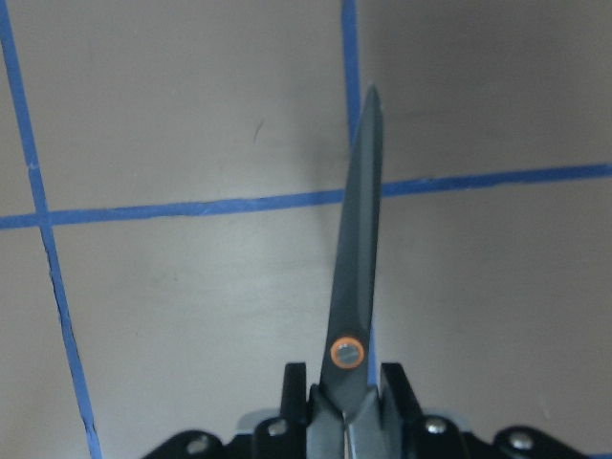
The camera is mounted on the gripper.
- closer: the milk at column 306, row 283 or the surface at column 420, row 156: No milk in this image.
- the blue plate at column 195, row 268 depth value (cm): No blue plate visible.
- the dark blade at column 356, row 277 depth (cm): 14.6
